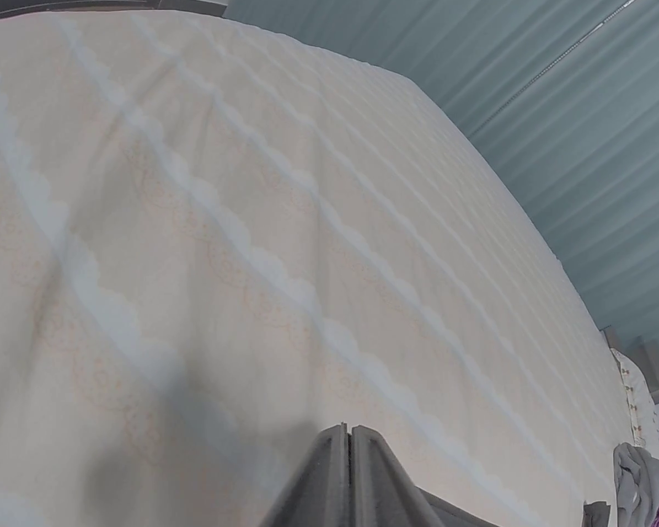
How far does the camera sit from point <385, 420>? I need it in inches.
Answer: 5.4 inches.
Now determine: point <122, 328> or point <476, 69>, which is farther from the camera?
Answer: Point <476, 69>.
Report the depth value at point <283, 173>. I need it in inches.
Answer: 8.0 inches.
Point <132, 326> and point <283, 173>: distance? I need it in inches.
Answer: 5.6 inches.
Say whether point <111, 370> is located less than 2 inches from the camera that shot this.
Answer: No.
